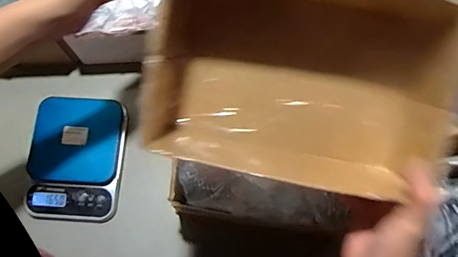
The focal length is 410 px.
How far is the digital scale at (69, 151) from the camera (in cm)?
66.4
